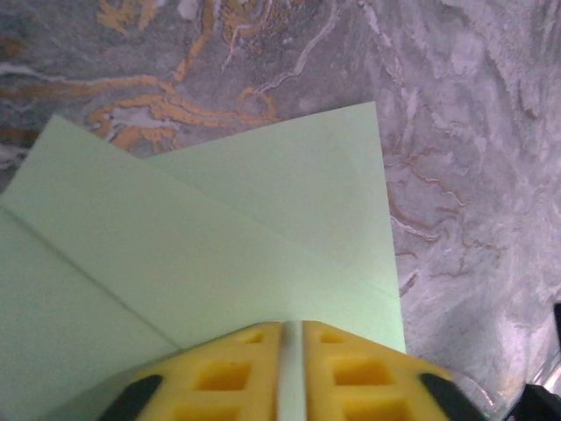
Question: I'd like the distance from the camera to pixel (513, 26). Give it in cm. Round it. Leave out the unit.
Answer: 14

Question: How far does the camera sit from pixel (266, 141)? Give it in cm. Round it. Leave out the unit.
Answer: 8

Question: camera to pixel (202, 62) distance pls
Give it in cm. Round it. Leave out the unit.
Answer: 6

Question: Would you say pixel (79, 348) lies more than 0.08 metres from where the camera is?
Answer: No.

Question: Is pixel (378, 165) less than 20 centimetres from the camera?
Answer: Yes.

